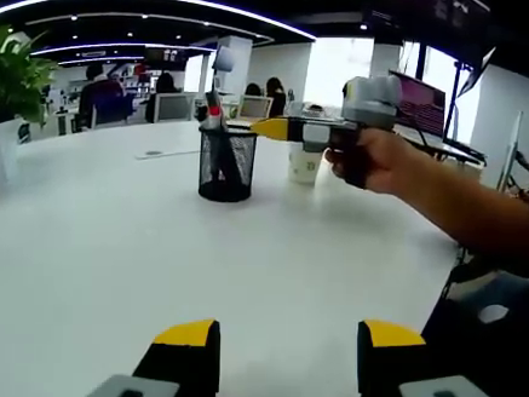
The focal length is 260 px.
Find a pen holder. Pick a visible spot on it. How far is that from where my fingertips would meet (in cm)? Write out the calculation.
Where the fingertips would meet: pixel (277, 311), depth ≈ 12.4 cm
Pen holder: pixel (226, 153), depth ≈ 33.0 cm
Forward = object depth - fingertip depth = 33.0 - 12.4 = 20.6 cm
Right of the fingertips ≈ -7.1 cm
Down from the fingertips ≈ -13.0 cm
Distance = √(forward² + right² + down²) = √(20.6² + (-7.1)² + (-13.0)²) = 25.4 cm
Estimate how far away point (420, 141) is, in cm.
74.8
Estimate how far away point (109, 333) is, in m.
0.13
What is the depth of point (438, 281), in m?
0.24
